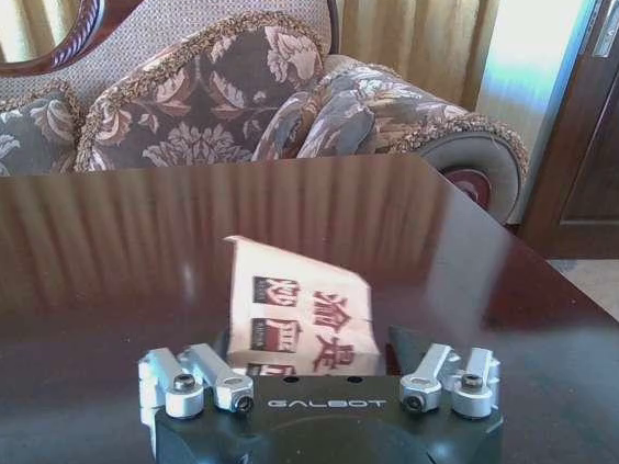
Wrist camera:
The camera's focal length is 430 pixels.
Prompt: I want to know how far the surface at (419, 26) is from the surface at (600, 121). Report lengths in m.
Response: Approximately 1.02 m.

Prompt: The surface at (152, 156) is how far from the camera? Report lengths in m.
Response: Approximately 1.22 m.

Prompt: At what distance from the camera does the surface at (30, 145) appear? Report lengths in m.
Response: Approximately 1.18 m.

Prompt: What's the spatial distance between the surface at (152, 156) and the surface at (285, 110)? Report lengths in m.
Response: Approximately 0.42 m.

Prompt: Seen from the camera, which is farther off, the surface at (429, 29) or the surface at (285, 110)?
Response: The surface at (429, 29).

